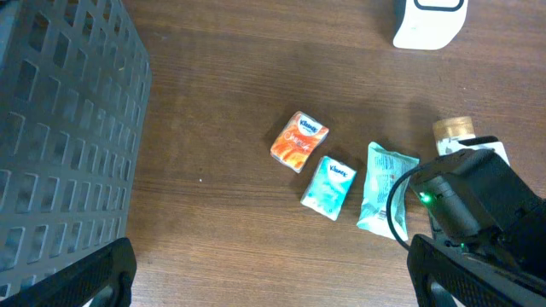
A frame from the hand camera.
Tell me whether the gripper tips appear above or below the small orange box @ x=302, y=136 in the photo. below
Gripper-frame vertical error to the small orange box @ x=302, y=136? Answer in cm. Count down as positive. +8
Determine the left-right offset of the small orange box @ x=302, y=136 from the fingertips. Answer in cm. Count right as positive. +4
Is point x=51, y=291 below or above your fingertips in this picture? below
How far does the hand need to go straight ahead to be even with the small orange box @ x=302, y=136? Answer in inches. 12
